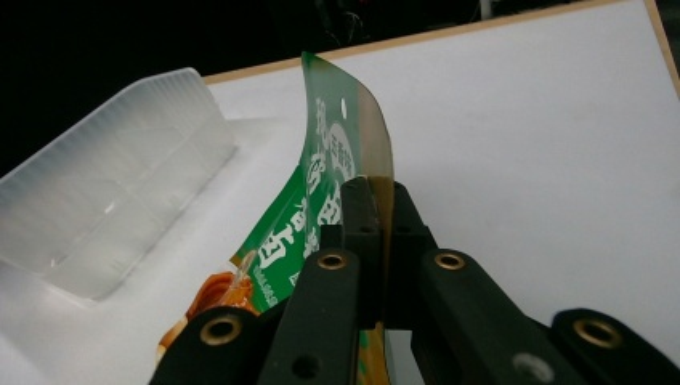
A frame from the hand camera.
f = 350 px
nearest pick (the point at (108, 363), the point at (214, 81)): point at (108, 363)
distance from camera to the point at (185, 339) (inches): 2
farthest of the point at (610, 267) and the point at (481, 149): point at (481, 149)
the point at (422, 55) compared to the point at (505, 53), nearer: point at (505, 53)
